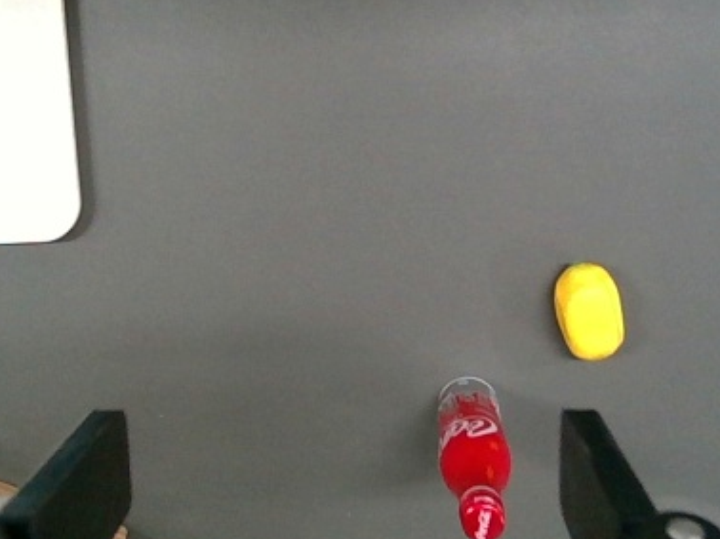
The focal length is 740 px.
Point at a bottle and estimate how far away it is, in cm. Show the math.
Pixel: (473, 461)
Edge pixels: (438, 461), (511, 458)
Span in the image = sqrt((511 - 438)**2 + (461 - 458)**2) = 73 px
Actual span ~ 5.2 cm
Depth = focal length * actual span / span in the image = 740 * 5.2 / 73 = 52.7 cm
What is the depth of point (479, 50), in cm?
61.4
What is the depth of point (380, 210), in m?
0.628
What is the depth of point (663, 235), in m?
0.620
